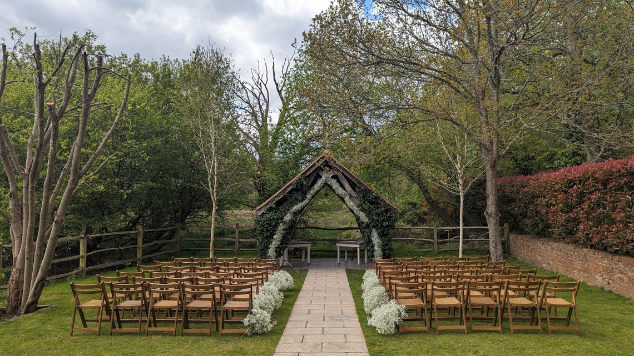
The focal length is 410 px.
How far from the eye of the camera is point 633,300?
9.53 m

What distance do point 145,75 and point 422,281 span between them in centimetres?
2172

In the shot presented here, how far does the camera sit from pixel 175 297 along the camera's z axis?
8422 mm

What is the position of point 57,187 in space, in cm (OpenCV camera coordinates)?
(-576, 22, 911)

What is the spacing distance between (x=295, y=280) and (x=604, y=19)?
12441 millimetres

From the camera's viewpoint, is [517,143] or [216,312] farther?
[517,143]

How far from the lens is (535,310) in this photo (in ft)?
24.5

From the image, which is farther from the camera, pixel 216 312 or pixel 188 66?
pixel 188 66

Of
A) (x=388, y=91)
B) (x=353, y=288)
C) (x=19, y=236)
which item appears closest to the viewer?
(x=19, y=236)

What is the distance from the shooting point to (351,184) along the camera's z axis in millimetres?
16094

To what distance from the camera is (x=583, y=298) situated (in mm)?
9984

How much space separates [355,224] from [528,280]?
18.4m

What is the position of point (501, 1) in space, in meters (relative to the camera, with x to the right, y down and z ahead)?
(5.08, -4.86, 11.28)

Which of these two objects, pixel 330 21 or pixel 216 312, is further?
pixel 330 21

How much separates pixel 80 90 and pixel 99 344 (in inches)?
498

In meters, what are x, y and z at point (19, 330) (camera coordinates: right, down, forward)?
(-5.50, 2.83, 7.59)

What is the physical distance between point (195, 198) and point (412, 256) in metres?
10.6

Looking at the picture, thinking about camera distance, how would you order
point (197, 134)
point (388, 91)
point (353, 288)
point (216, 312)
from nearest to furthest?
point (216, 312)
point (353, 288)
point (388, 91)
point (197, 134)

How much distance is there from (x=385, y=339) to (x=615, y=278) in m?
7.24

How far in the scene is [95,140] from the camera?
15.5 m

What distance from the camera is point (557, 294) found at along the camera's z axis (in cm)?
1038

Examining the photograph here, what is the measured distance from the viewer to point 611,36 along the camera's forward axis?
47.1ft

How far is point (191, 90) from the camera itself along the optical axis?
17078 mm
